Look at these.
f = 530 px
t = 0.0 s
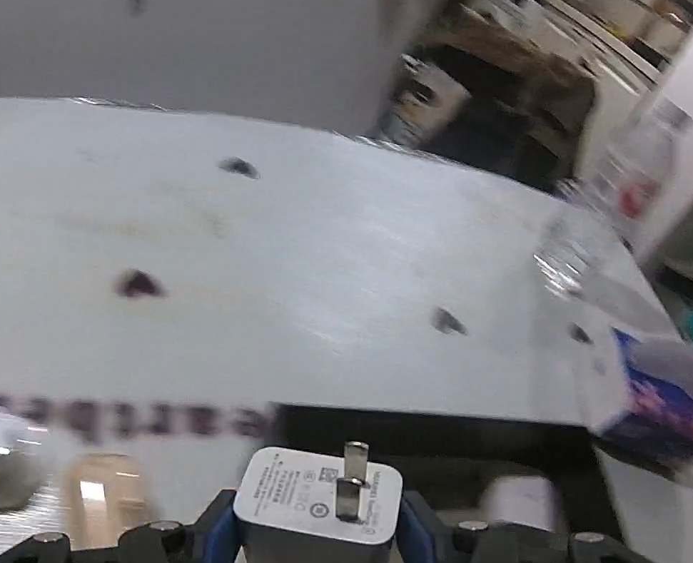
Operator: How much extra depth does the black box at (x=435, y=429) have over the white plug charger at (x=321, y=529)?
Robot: 15.3 centimetres.
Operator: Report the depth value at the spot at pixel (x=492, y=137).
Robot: 116.8 centimetres.
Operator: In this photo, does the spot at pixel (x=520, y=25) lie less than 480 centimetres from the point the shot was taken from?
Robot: Yes.
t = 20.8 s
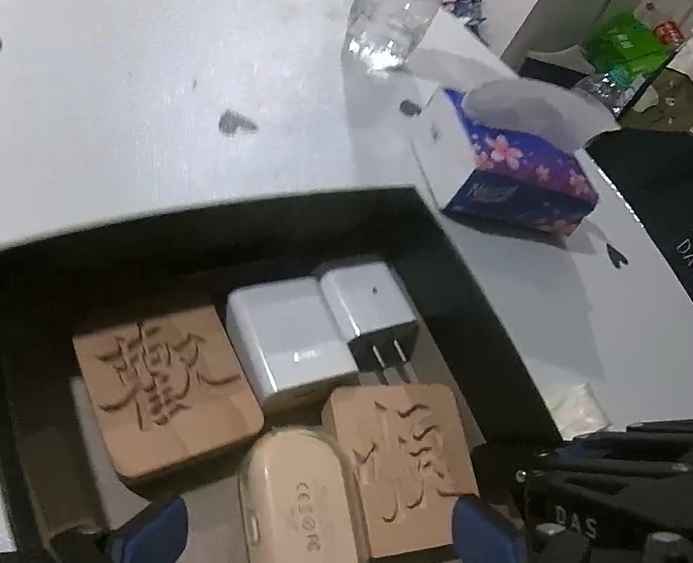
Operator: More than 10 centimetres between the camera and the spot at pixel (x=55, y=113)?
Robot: Yes.
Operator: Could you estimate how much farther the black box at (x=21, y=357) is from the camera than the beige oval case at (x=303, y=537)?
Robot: 3.0 centimetres.
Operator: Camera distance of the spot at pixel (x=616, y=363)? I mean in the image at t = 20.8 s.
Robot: 34.7 centimetres.
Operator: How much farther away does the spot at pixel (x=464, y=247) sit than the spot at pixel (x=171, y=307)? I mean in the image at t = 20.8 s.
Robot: 12.8 centimetres.
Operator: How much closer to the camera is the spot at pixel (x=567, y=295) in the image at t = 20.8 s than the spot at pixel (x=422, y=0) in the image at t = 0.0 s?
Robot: 65.7 centimetres.
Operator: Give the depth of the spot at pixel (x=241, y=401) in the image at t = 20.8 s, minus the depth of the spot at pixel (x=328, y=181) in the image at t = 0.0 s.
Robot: -29.3 centimetres.
